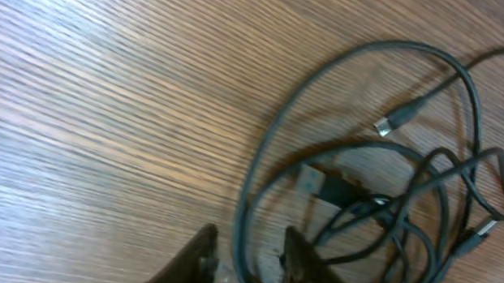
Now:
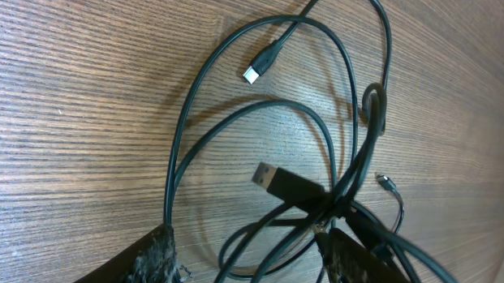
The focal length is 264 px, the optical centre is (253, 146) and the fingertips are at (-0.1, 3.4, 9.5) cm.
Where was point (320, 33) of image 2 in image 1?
[465, 97]
